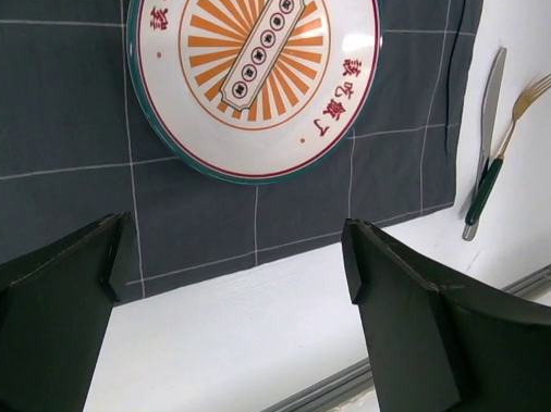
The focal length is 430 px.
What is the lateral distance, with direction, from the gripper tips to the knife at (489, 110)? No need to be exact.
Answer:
26 cm right
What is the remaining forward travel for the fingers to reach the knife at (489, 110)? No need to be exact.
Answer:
27 cm
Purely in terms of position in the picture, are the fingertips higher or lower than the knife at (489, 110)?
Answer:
lower
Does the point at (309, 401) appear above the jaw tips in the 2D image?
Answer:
no
